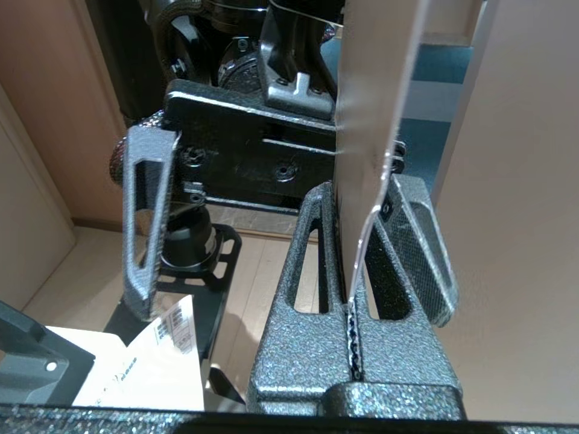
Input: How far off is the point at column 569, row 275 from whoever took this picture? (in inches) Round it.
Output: approx. 17in
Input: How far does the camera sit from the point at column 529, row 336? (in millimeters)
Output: approx. 510mm
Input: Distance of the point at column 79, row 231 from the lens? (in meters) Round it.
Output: approx. 1.47m
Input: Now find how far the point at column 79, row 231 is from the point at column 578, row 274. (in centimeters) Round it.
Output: approx. 153cm
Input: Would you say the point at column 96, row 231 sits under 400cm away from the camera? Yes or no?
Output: yes
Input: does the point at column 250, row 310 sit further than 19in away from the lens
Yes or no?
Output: yes
